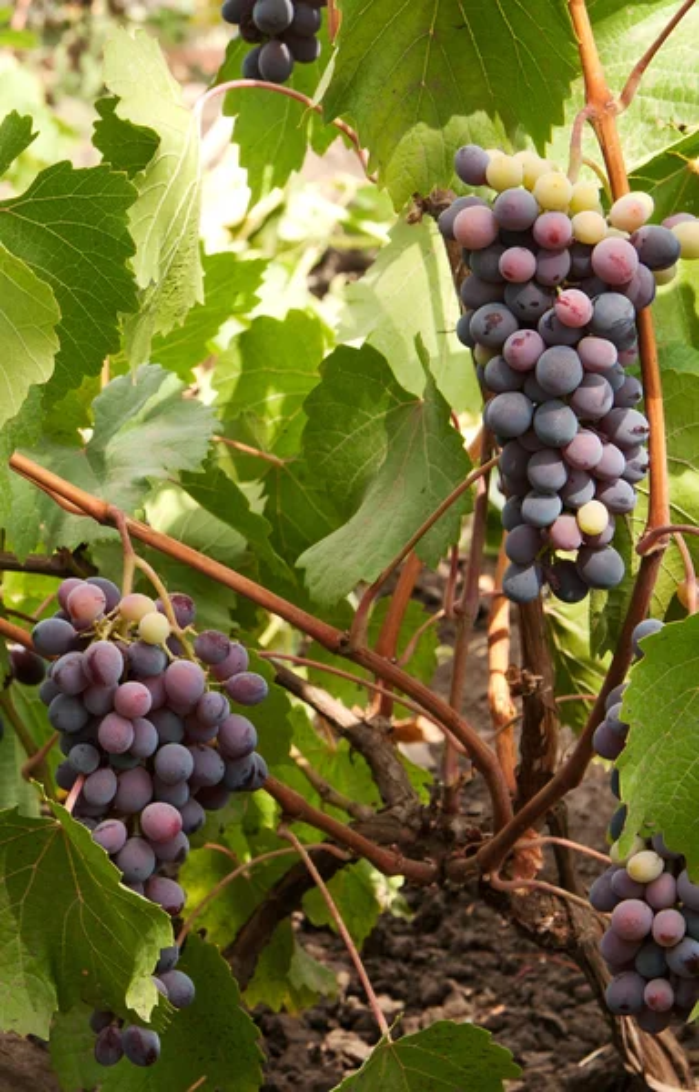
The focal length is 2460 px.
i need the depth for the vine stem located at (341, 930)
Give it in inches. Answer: 41.0 inches
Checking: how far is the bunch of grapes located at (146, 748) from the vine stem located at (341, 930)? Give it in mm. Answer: 163 millimetres
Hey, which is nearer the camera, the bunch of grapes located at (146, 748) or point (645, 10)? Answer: The bunch of grapes located at (146, 748)
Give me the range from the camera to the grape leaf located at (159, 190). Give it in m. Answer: 1.036 metres
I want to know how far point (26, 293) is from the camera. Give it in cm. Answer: 91.1 centimetres
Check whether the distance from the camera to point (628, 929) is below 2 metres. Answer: Yes
